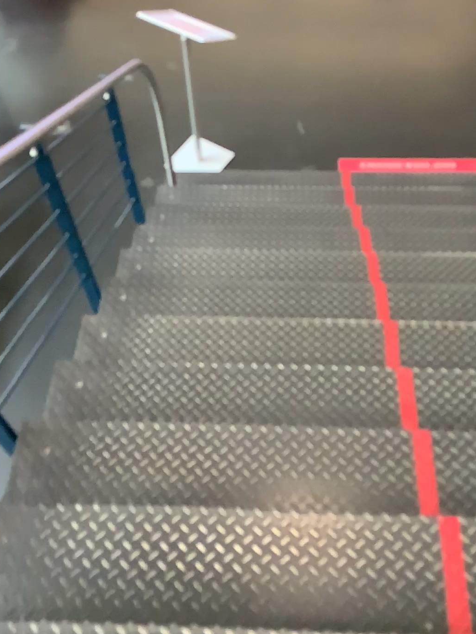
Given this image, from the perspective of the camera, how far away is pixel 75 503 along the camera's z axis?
6.16 feet

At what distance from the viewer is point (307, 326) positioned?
105 inches

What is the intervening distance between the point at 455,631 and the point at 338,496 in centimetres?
49

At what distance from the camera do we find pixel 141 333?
2.69 meters

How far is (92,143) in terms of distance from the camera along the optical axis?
15.1 ft

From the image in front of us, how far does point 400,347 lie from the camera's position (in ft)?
8.52

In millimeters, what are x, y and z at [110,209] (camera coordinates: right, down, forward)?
(-739, -624, 4217)

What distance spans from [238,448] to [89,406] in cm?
52

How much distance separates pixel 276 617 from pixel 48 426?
93cm

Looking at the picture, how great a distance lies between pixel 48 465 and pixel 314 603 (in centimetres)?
83

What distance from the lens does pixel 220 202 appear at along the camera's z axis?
3969 mm

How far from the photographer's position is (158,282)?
3081mm

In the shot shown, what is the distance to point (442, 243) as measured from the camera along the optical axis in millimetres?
3372

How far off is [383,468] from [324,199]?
226 cm

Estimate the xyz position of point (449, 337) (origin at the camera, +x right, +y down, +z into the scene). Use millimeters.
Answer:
(759, 73, 2609)

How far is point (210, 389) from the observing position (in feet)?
7.71

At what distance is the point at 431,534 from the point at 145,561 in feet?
2.20

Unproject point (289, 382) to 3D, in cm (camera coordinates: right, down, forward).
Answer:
(17, 21, 237)
